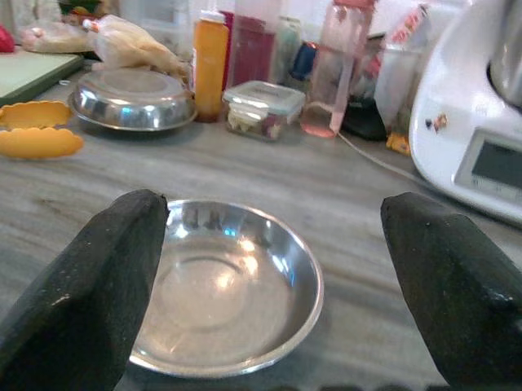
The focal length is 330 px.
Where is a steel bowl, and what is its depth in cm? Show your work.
Location: (122, 99)
Edges: (69, 99), (192, 99)
Span in the image = 192 − 69 = 123 px
Real span ≈ 16.7 cm
Depth = focal length × real span / span in the image = 330 × 16.7 / 123 = 44.8 cm
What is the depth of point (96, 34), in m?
0.528
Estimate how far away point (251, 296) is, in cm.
24.9
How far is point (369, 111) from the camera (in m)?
0.614
